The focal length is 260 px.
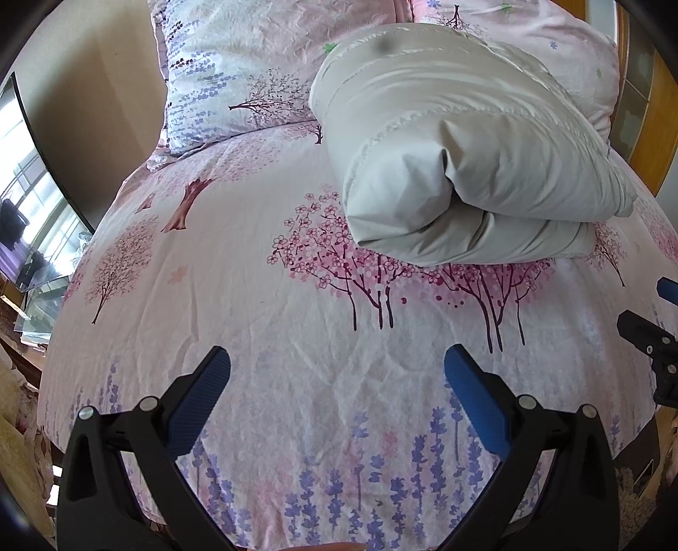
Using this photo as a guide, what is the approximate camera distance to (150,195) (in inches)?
11.87

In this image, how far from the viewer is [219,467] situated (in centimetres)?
11.6

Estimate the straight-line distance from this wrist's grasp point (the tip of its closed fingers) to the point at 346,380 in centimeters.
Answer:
3.1

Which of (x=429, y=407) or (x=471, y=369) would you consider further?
(x=429, y=407)

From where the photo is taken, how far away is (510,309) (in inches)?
6.21

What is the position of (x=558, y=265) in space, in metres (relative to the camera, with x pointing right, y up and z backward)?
(0.200, 0.012, -0.173)

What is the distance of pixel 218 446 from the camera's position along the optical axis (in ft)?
0.409

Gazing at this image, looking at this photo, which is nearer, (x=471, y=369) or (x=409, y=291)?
(x=471, y=369)

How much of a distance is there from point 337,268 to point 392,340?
67 mm

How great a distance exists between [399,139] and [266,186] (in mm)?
206

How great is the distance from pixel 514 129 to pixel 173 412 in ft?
0.541

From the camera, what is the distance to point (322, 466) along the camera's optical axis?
4.63 inches

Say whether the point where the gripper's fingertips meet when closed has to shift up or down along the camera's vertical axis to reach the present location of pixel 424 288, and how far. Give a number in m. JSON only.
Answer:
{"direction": "up", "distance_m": 0.027}

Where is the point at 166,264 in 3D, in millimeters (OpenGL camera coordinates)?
(-159, 13, -204)

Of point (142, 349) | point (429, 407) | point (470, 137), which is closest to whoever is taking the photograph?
point (470, 137)

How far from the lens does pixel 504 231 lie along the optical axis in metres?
0.116

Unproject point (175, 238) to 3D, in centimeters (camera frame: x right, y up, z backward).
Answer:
(-16.4, 4.0, -22.5)

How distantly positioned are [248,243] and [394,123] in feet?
0.532

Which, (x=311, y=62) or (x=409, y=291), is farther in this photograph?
(x=311, y=62)

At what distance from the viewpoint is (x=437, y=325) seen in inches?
6.28

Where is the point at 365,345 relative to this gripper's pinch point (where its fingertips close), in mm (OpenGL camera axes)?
(17, -7, -27)

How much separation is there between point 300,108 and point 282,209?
0.690ft

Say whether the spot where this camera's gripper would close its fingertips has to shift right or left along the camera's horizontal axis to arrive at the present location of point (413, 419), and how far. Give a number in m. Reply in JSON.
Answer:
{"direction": "right", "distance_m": 0.043}

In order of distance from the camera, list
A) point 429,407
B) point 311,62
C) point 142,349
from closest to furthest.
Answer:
point 429,407, point 142,349, point 311,62

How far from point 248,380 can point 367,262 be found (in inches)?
4.66

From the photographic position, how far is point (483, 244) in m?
0.117

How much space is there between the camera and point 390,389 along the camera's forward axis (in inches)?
5.51
